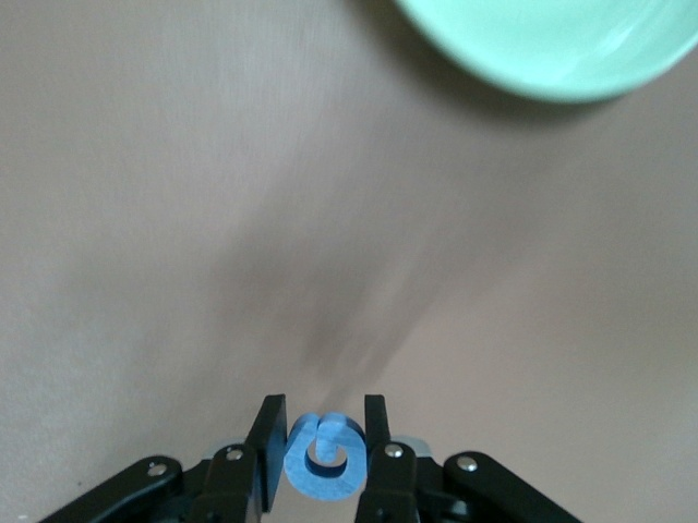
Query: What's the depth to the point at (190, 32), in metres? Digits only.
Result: 0.164
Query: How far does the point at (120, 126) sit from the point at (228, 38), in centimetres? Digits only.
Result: 5.5
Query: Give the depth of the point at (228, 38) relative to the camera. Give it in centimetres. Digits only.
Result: 16.7
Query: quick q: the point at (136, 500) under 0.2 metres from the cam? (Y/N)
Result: Y
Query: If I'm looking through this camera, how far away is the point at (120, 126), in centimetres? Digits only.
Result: 16.3
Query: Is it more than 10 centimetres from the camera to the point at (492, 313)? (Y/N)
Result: Y
